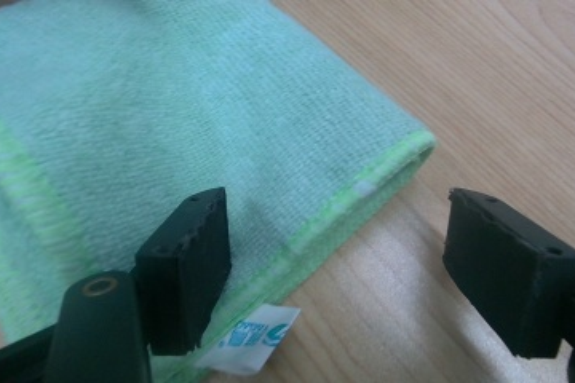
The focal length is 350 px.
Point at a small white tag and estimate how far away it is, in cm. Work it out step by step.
Position in the image: (241, 353)
Opposite edges: (236, 325), (266, 358)
Span in the image = √((266 − 236)² + (358 − 325)²) = 45 px
True span ≈ 1.1 cm
Depth = focal length × true span / span in the image = 350 × 1.1 / 45 = 8.6 cm
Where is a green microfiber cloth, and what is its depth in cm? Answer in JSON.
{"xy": [149, 101], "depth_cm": 9.6}
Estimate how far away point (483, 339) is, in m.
0.099
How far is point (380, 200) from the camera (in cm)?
11.3
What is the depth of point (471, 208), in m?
0.080
